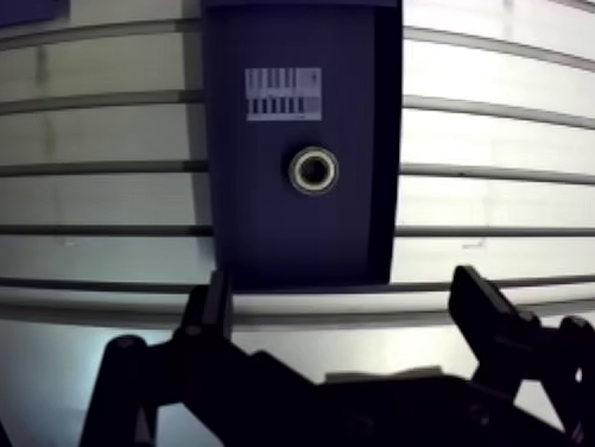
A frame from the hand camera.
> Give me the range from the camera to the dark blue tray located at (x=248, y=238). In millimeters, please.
approx. 333 mm
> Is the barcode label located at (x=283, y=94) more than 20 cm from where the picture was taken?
yes
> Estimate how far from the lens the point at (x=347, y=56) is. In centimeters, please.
approx. 29.1 cm
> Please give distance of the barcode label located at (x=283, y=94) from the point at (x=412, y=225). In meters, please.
approx. 0.142 m
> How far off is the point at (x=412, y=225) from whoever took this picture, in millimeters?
approx. 349 mm
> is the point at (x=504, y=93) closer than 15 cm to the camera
no
